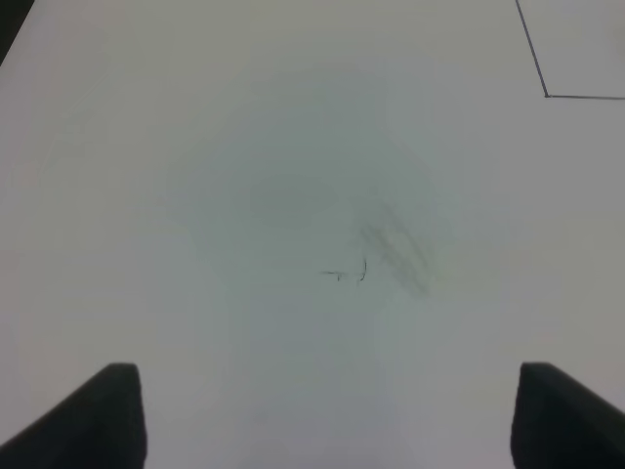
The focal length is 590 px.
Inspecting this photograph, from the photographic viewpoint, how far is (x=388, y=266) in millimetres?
394

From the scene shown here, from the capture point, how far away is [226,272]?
391 millimetres

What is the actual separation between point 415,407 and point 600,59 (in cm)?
35.0

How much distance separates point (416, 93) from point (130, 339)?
291 mm

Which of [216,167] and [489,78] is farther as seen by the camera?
[489,78]

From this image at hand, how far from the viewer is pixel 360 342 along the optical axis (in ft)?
1.196

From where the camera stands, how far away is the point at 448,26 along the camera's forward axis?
0.530 meters

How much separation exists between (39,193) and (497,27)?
1.319ft

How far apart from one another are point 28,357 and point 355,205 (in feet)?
0.754

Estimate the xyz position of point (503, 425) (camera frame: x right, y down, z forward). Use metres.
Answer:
(0.108, 0.109, 0.338)

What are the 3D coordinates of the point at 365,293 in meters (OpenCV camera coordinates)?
(0.035, 0.040, 0.383)

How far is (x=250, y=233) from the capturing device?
40.8cm

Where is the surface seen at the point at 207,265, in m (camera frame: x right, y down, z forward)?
(-0.069, 0.023, 0.394)

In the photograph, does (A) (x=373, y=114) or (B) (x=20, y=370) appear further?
(A) (x=373, y=114)

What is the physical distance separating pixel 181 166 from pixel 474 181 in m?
0.215

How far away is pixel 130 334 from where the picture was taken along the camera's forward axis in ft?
1.201

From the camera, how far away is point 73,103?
1.544 feet

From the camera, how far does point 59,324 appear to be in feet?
1.211

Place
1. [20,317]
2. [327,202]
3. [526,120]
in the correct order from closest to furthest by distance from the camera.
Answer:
[20,317], [327,202], [526,120]

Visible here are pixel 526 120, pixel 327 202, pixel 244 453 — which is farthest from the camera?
pixel 526 120

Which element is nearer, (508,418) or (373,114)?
(508,418)

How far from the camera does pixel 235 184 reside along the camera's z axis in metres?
0.431

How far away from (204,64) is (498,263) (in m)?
0.287
